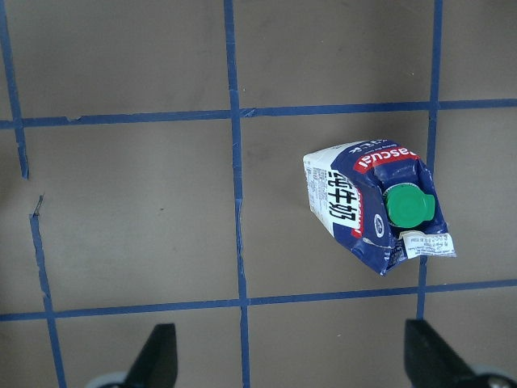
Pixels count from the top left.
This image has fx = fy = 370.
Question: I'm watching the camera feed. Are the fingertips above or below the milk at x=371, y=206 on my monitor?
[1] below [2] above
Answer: 1

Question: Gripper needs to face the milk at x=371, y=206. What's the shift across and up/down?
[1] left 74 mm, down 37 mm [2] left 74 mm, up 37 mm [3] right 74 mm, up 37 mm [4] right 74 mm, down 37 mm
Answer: 3

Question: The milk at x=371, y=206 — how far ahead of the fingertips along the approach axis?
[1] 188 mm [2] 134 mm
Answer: 2

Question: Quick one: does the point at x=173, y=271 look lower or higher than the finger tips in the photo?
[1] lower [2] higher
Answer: 2

